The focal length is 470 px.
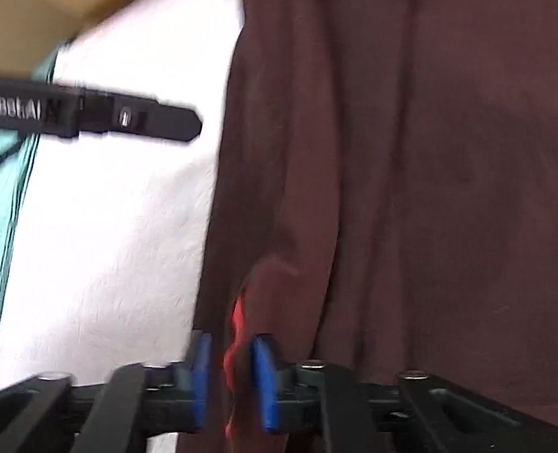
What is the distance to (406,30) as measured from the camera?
194 millimetres

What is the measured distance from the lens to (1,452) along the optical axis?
0.182 feet

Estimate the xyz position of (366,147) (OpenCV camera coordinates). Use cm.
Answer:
(3.6, -3.2, 18.6)

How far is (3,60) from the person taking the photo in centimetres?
53.4

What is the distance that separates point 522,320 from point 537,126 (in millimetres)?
71

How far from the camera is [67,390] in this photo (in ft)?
0.268

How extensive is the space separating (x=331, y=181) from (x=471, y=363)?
87mm

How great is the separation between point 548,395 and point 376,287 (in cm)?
7.4

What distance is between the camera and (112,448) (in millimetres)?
62

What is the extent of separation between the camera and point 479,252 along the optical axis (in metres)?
0.156

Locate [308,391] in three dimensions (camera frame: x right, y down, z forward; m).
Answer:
(0.007, 0.036, 0.098)

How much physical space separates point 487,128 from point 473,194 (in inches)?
1.06

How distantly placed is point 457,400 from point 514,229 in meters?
0.089

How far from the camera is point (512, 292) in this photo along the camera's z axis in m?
0.146

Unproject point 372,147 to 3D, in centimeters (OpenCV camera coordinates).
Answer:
(3.8, -3.2, 18.5)

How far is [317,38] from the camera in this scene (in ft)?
0.673

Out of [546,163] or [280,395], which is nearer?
[280,395]

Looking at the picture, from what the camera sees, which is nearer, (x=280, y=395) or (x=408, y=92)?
(x=280, y=395)

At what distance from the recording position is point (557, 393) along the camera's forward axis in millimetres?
126

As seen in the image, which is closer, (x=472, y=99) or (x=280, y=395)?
(x=280, y=395)

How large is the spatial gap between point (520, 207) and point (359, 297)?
6.8cm
